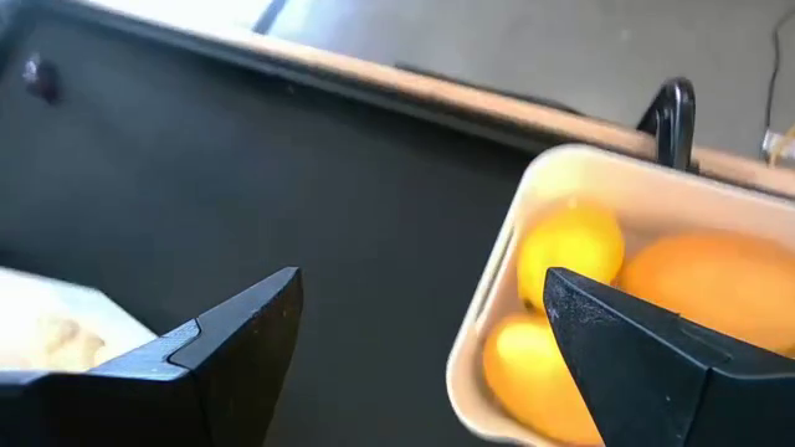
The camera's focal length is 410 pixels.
Is the target, the lemon located at [573, 241], left or right of where the fingers are? right
Are the gripper fingertips closer than 9.1 cm to the white basket located at [663, 200]? no
How far in the gripper's pointing direction does the lemon located at [573, 241] lie beyond the fingertips? No need to be exact. 9 cm
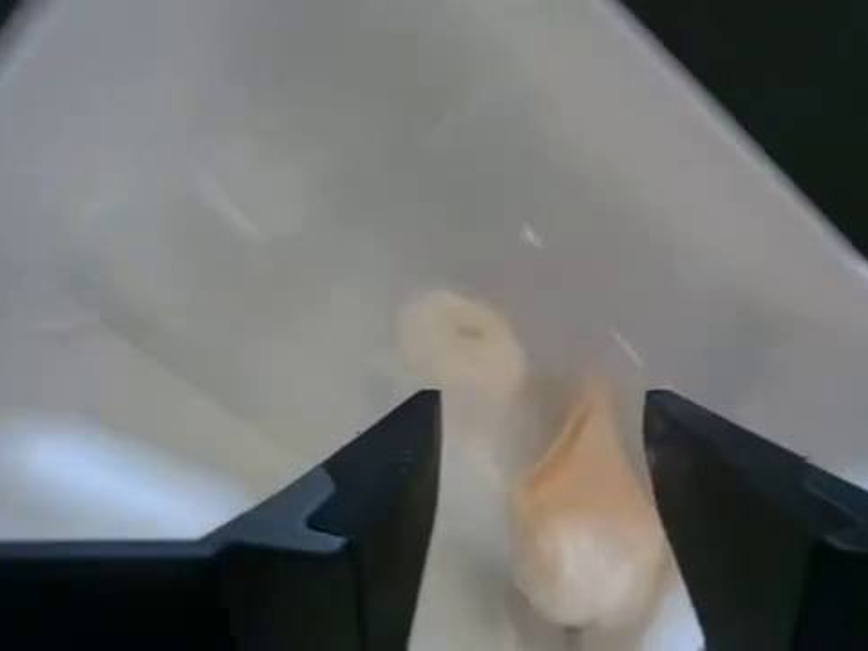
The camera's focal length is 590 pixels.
Is the target, the garlic bulb located at [590, 536], left or right of where the fingers are? right
How far in the gripper's pointing direction does the garlic bulb located at [590, 536] lie beyond the fingertips? No need to be exact. 6 cm
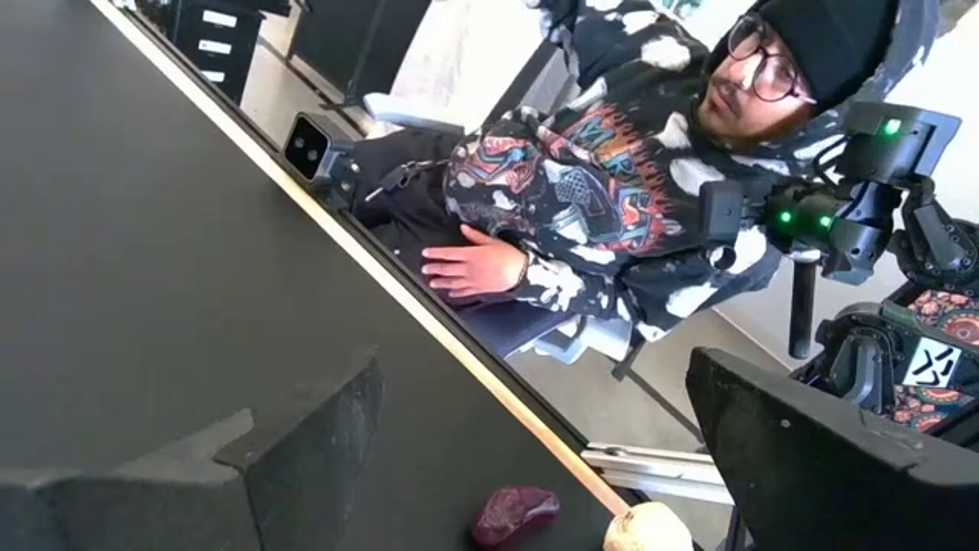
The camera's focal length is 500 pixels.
How far in the gripper's pointing direction does the purple eggplant located at [522, 507] lie beyond the fingertips? No need to be exact. 10 cm
